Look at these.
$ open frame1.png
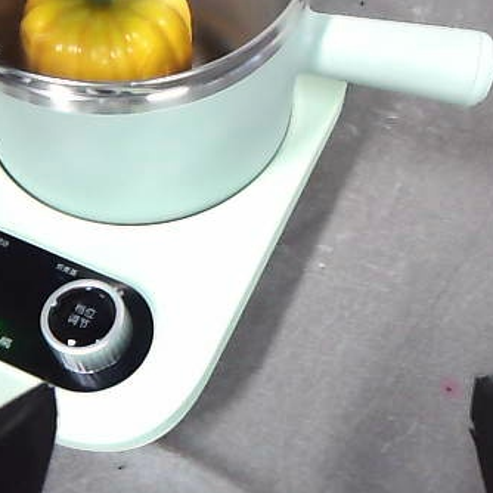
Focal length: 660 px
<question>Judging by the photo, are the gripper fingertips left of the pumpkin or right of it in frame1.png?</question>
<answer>right</answer>
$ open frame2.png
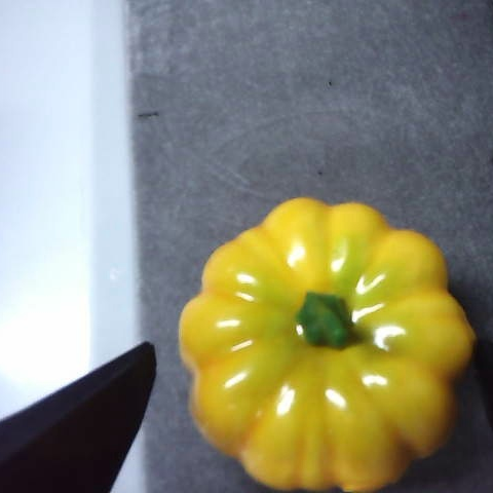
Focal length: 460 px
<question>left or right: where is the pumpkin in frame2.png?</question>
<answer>right</answer>
